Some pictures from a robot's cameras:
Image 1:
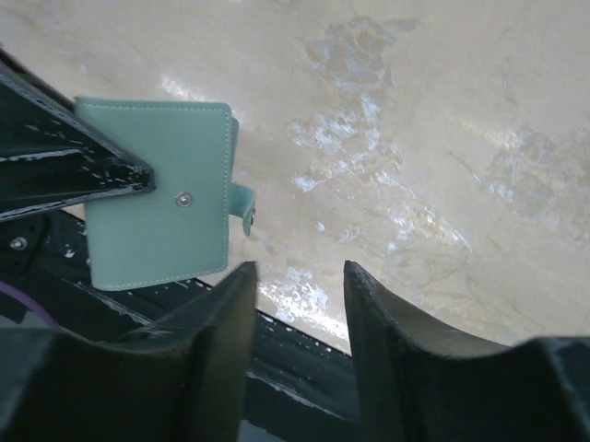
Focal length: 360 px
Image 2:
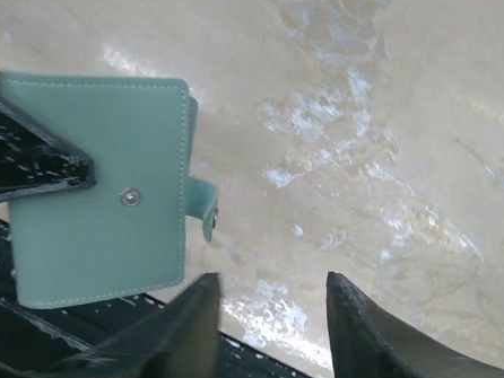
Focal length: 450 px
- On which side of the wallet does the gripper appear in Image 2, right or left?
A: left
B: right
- B: right
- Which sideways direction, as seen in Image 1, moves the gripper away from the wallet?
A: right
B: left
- A: right
